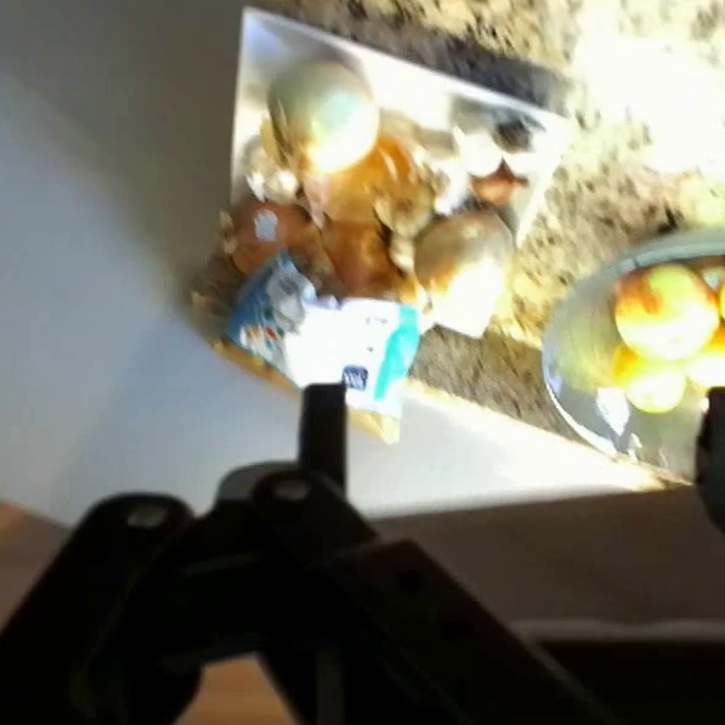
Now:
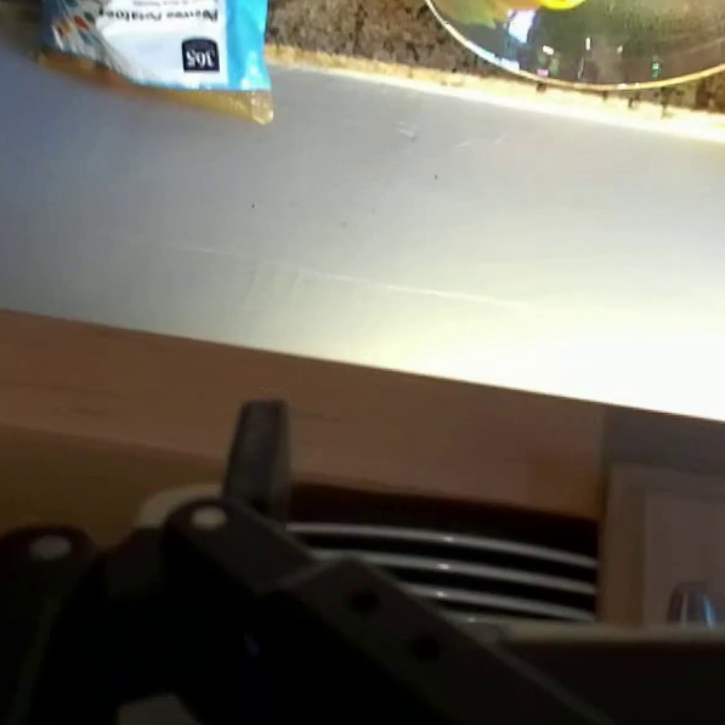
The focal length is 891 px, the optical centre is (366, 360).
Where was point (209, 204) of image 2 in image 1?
hidden
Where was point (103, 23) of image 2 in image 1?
[290, 338]
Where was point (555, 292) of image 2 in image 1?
hidden
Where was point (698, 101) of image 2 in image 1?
out of view
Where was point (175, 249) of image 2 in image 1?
hidden
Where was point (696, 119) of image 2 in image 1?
out of view
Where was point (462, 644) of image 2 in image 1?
on the gripper
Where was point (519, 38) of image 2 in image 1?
[610, 423]
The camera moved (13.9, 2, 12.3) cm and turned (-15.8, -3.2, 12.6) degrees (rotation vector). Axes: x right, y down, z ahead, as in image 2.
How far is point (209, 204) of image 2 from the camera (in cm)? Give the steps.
Match in image 1: hidden, so can't triangulate
Depth: about 69.4 cm
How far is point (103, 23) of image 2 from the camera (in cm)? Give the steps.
Match in image 1: (290, 338)
Lens distortion: small
With the camera's turn undone = (290, 338) rotated by (15.8, 3.2, -12.6) degrees = (307, 99)
Shift in x = 307 - 103 = 204 px
Pixels from centre = 307 - 366 = -59 px
Depth = (focal length * move right - pixels from centre * move ahead) / shift = (891 * 13.9 - (-59) * 12.3) / 204 = (12384.9 - (-725.7)) / 204 = 13110.6 / 204 = 64.3 cm
